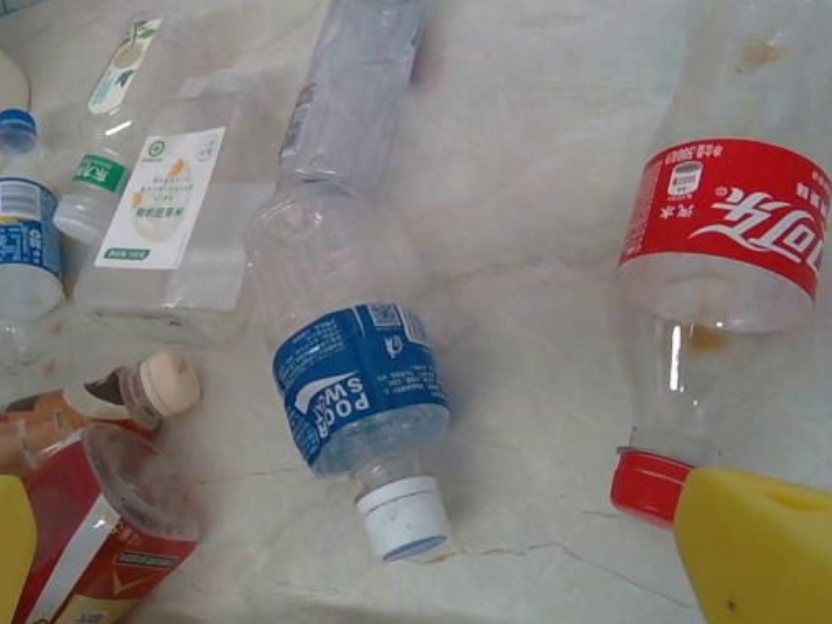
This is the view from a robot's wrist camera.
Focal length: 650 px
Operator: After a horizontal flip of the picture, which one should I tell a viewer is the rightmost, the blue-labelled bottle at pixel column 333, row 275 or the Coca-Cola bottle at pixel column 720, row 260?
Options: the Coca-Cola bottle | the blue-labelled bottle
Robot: the blue-labelled bottle
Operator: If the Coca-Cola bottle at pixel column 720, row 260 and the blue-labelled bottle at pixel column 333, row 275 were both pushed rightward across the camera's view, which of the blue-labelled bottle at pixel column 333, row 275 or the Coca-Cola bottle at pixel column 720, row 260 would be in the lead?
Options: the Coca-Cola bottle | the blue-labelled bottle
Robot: the Coca-Cola bottle
